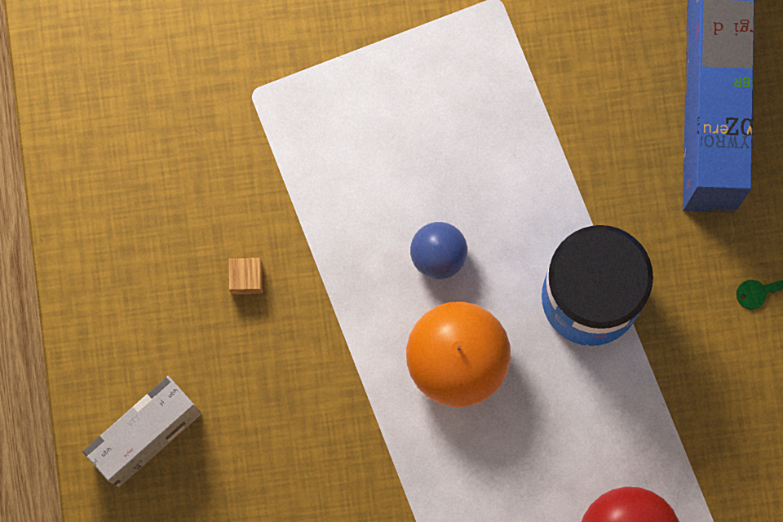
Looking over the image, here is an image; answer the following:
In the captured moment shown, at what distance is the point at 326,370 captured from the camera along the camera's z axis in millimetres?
1901

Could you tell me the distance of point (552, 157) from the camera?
1924 mm

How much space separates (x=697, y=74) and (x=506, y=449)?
31.0 cm

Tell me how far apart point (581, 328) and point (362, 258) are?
0.630ft

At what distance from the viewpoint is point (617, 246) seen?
5.910ft

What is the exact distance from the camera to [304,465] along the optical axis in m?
1.890

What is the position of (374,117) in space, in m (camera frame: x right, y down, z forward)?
(-0.013, -0.109, 1.930)

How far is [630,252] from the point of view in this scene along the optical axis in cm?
180.1

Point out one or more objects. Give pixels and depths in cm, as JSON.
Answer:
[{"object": "key", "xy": [756, 293], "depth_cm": 190.4}, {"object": "can", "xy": [596, 285], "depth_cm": 179.7}]

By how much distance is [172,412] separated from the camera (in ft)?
5.999

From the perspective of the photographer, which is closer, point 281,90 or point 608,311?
point 608,311

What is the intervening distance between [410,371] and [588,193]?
19.8 centimetres

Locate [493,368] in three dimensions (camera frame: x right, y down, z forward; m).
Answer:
(0.074, 0.077, 1.839)

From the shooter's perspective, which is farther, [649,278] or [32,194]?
[32,194]

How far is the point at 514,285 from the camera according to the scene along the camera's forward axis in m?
1.909

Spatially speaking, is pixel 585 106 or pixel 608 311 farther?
pixel 585 106

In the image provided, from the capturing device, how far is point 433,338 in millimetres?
1837

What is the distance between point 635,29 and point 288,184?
289 mm
